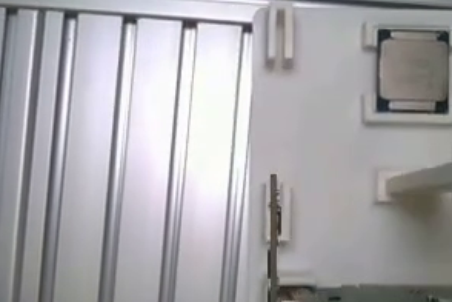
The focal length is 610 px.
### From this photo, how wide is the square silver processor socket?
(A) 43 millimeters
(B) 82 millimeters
A

